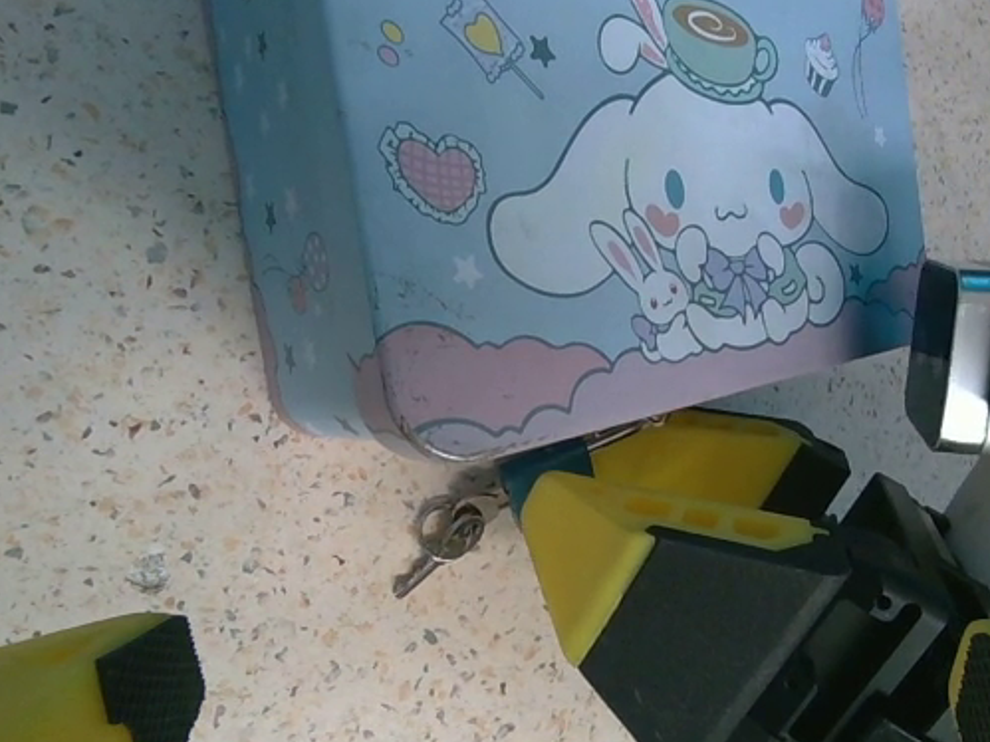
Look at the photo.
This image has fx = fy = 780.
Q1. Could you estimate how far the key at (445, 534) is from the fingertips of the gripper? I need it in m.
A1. 0.123 m.

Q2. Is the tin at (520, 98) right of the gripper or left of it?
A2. Left.

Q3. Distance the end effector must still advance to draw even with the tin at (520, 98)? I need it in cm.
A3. 8.9 cm.

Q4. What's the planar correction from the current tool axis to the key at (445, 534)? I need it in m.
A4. Left: 0.034 m; down: 0.062 m.

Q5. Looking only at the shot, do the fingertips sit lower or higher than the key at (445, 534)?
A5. Lower.

